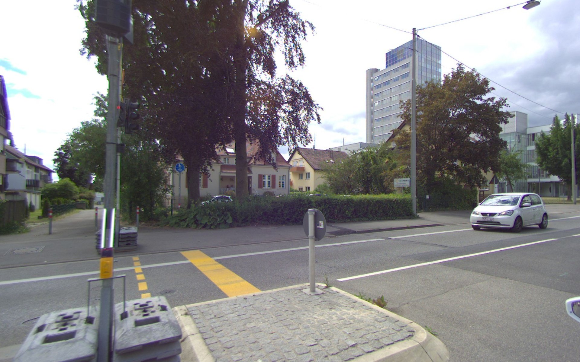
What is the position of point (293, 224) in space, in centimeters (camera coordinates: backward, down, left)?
(-1213, 164, -4)

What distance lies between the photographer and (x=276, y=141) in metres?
21.1

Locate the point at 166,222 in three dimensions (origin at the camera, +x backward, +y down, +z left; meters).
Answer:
(-13.37, 1.69, 5.63)

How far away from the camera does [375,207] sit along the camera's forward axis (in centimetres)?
1521

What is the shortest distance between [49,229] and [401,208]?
16.1 metres

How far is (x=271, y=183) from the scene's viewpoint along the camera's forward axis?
131 ft

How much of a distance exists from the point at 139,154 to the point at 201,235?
7.67m

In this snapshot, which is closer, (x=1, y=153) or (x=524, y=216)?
(x=524, y=216)

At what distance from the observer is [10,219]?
1132 centimetres

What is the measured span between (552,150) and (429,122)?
3056cm

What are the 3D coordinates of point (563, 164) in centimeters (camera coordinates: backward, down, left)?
(-3720, -224, -3391)

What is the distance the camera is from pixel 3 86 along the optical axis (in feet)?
70.4

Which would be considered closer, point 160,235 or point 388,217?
point 160,235

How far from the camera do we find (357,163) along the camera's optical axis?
32861mm

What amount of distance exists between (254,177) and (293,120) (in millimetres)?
19809

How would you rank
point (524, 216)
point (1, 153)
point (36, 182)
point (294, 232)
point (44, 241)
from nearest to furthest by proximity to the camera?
1. point (44, 241)
2. point (294, 232)
3. point (524, 216)
4. point (1, 153)
5. point (36, 182)

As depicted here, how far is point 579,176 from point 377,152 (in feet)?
107

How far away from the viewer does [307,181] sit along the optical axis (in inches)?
2337

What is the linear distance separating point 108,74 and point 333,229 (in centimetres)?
989

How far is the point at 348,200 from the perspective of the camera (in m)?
14.3

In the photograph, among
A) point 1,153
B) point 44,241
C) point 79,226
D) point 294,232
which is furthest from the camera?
point 1,153

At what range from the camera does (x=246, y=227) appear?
1128 centimetres

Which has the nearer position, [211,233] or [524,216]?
[211,233]
